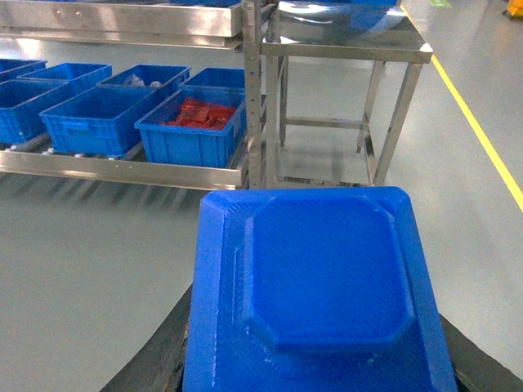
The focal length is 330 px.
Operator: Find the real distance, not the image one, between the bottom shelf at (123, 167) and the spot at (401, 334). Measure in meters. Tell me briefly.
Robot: ~1.40 meters
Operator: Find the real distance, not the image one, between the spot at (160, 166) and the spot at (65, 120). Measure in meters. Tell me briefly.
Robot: ~0.41 meters
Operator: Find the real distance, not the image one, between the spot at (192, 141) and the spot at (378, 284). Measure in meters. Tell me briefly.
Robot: ~1.23 meters
